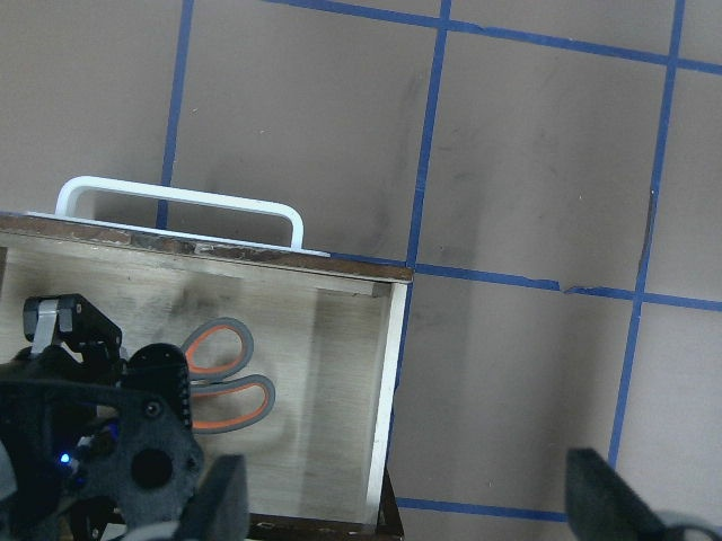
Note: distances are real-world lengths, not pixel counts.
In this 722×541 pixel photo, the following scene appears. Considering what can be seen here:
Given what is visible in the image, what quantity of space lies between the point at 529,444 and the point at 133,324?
0.40 meters

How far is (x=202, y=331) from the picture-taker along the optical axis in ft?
1.29

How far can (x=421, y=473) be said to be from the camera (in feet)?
1.74

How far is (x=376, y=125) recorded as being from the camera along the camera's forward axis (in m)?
0.51

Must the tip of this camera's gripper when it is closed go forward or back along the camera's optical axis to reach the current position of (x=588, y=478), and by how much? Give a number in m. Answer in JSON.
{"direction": "back", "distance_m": 0.030}

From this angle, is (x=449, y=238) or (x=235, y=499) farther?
(x=449, y=238)

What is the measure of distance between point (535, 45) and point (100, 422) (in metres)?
0.50

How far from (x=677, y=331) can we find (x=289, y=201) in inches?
16.60

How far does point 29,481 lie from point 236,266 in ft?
0.58

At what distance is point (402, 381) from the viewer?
526 millimetres

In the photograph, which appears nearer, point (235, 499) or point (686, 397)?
point (235, 499)

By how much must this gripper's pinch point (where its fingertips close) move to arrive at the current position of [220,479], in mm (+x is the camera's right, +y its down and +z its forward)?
(-47, -8, -31)

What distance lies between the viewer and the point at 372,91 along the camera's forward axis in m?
0.51

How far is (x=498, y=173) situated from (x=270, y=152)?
0.23 m

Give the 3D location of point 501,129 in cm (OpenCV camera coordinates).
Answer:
(13.3, -13.8, 52.0)

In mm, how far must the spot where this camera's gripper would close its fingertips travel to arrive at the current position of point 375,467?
211

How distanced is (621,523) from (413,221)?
0.42 meters

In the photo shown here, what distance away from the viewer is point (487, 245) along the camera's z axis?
1.722 ft

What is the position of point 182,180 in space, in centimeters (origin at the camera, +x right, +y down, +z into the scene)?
(-17.9, -8.3, 50.2)

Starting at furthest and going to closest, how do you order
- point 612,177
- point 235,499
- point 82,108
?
1. point 612,177
2. point 82,108
3. point 235,499

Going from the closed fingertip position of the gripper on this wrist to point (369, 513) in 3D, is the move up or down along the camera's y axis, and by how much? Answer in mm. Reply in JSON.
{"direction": "down", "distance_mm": 107}

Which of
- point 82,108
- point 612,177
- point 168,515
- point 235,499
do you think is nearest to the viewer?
point 235,499

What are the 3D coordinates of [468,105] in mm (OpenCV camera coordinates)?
(100, -161, 517)

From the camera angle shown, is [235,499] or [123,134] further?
[123,134]

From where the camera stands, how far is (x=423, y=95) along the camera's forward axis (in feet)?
1.68

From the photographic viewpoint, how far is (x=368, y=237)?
20.35 inches

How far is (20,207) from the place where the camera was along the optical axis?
1.619 ft
